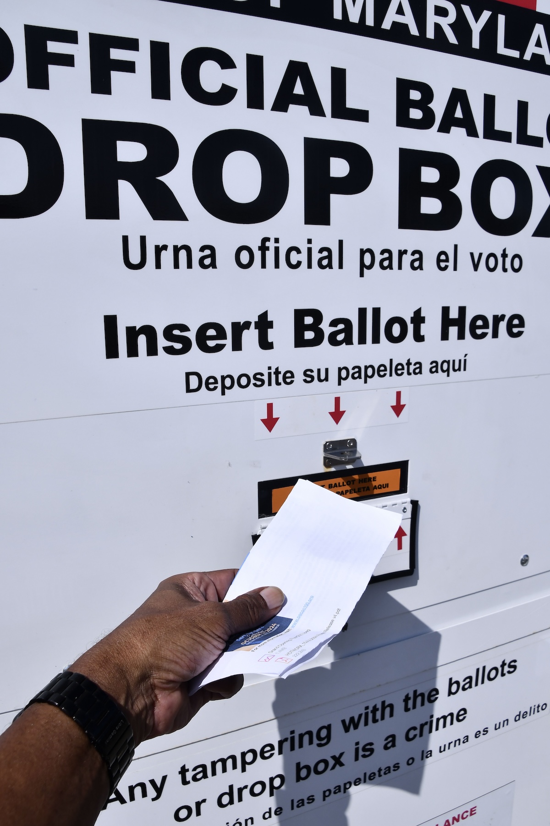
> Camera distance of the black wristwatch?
roughly 43.6 cm
